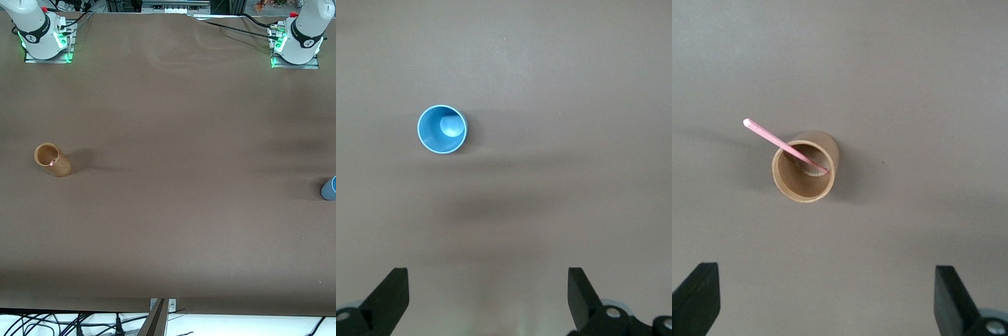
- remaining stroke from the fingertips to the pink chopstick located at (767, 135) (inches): 10
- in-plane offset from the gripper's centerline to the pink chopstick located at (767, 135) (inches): 3 left / 1 up
